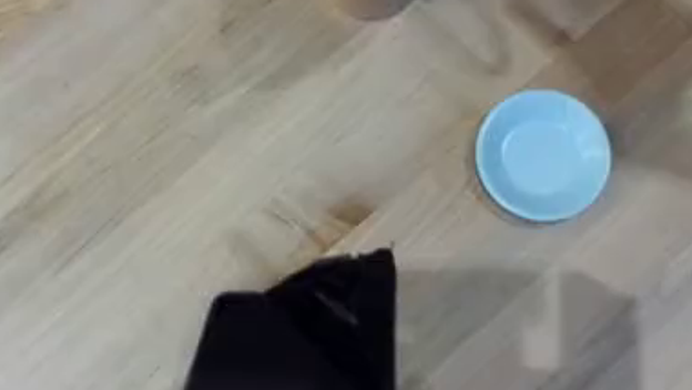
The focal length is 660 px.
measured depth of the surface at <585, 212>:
0.384 m
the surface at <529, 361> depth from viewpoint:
0.368 m
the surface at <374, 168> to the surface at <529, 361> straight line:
0.143 m
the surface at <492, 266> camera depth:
0.380 m
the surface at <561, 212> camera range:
0.374 m
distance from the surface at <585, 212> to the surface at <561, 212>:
0.020 m
